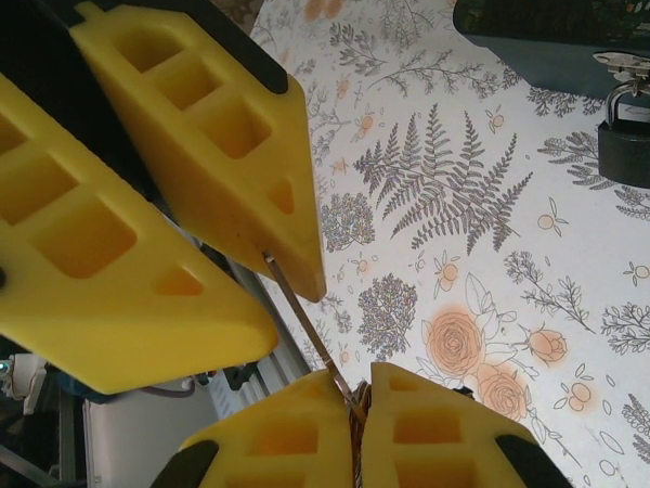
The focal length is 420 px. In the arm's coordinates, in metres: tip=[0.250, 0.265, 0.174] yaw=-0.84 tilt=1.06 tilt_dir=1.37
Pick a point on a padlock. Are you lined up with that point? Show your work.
Padlock: pixel (641, 142)
Going straight down, the gripper lands at: (355, 388)
Offset right in the image ≈ 0.043 m
Offset up in the image ≈ 0.094 m
Image right, in the arm's axes = (cos(yaw), sin(yaw)) = (cos(-0.84), sin(-0.84)) = (0.667, -0.745)
Image up, in the arm's axes = (-sin(yaw), cos(yaw)) = (0.745, 0.667)
Move = offset right × image right + offset up × image up = 0.043 × (0.667, -0.745) + 0.094 × (0.745, 0.667) = (0.099, 0.031) m
Goal = tip + move = (0.250, 0.265) + (0.099, 0.031) = (0.349, 0.296) m
Distance to move = √(0.099² + 0.031²) = 0.104 m
Lined up (within 0.02 m)? 0.104 ≥ 0.02, so no
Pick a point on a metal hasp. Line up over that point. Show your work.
Metal hasp: pixel (634, 65)
Going straight down, the gripper lands at: (355, 388)
Offset right in the image ≈ 0.052 m
Offset up in the image ≈ 0.109 m
Image right, in the arm's axes = (cos(yaw), sin(yaw)) = (cos(-0.84), sin(-0.84)) = (0.667, -0.745)
Image up, in the arm's axes = (-sin(yaw), cos(yaw)) = (0.745, 0.667)
Move = offset right × image right + offset up × image up = 0.052 × (0.667, -0.745) + 0.109 × (0.745, 0.667) = (0.116, 0.034) m
Goal = tip + move = (0.250, 0.265) + (0.116, 0.034) = (0.366, 0.299) m
Distance to move = √(0.116² + 0.034²) = 0.121 m
Lined up before the move (within 0.02 m)? 0.121 ≥ 0.02, so no
